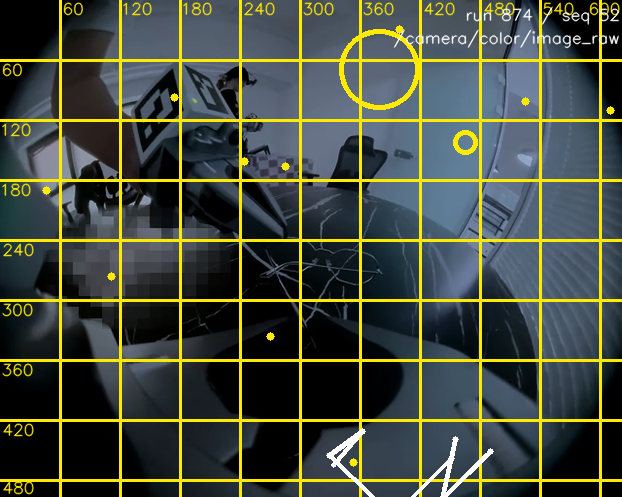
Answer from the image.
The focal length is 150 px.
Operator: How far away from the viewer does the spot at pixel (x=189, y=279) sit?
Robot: around 14.7 centimeters
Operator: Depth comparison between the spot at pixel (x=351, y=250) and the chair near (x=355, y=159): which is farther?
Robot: the chair near (x=355, y=159)
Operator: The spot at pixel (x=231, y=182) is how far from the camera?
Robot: around 11.9 centimeters
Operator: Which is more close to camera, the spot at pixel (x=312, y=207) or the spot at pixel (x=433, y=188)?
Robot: the spot at pixel (x=312, y=207)
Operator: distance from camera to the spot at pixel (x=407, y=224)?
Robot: around 37.4 centimeters
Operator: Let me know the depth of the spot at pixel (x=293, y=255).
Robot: around 21.1 centimeters
